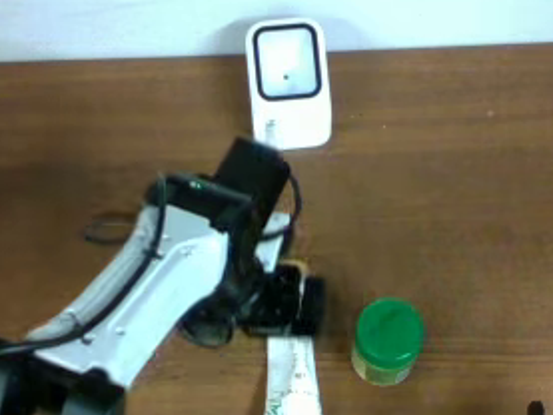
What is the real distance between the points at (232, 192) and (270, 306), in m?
0.18
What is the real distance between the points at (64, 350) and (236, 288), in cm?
25.1
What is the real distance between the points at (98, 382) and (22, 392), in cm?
6.2
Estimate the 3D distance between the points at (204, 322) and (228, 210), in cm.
20.4
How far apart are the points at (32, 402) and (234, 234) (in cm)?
19.9
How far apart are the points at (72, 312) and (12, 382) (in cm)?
5.4
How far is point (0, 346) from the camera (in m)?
0.51
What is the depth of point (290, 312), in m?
0.81
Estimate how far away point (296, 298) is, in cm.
81.6
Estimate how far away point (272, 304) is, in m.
0.82
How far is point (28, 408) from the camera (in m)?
0.55
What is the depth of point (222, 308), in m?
0.78
